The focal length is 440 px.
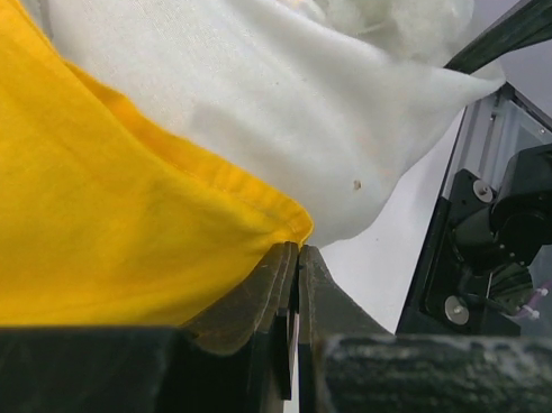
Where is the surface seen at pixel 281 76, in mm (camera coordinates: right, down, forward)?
(2, -42, 143)

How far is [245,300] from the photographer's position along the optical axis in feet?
0.31

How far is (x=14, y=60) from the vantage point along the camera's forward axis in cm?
13.1

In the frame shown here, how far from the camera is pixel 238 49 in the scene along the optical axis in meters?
0.14

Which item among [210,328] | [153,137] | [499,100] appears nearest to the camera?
[210,328]

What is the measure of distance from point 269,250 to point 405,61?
0.08 metres

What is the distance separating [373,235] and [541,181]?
6.28 inches

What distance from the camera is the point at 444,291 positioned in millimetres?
434

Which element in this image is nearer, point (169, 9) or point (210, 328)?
point (210, 328)

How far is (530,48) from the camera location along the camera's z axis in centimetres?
56.1

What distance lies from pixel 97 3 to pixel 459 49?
12.7cm

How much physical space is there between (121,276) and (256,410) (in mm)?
98

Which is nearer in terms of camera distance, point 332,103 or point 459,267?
point 332,103

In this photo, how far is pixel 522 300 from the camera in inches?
18.60

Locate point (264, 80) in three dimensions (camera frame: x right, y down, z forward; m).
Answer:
(-0.003, -0.040, 0.141)

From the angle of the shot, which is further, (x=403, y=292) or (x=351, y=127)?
(x=403, y=292)

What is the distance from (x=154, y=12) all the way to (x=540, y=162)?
354 millimetres

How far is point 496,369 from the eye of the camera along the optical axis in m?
0.03

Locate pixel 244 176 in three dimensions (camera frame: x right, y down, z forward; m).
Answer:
(-0.009, -0.009, 0.138)

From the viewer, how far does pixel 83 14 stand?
0.447 feet

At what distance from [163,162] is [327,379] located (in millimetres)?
114

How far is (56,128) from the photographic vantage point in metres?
0.14

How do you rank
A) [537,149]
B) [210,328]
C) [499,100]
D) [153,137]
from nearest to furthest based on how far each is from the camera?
1. [210,328]
2. [153,137]
3. [537,149]
4. [499,100]
